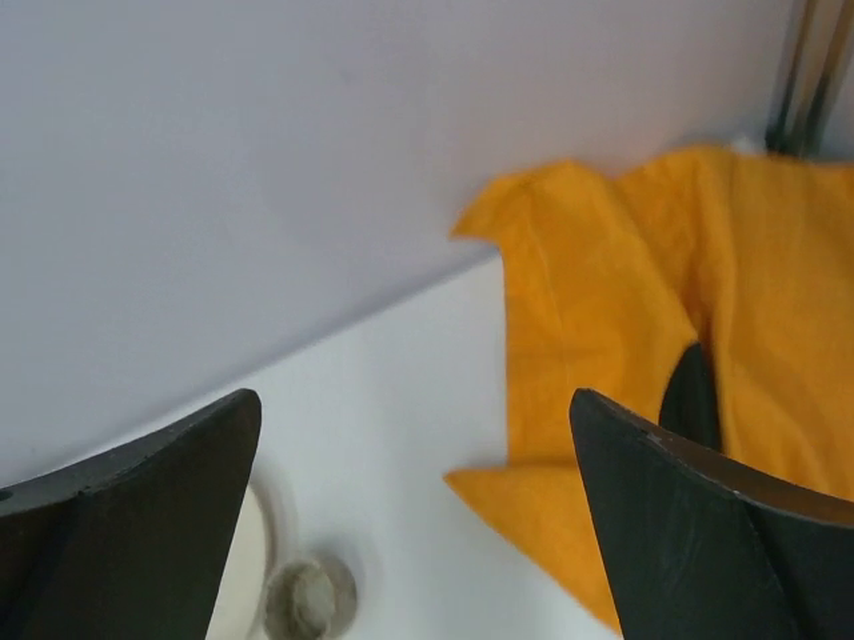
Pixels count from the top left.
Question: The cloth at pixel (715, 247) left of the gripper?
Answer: no

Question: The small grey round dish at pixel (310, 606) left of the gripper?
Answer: yes

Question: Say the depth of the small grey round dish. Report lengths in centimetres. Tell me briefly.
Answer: Around 43.2 cm.

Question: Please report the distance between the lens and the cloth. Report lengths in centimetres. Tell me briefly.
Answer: 37.2 cm.

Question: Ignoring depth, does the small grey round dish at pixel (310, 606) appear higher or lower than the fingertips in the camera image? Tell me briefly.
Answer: In the camera image, the small grey round dish at pixel (310, 606) appears lower than the fingertips.

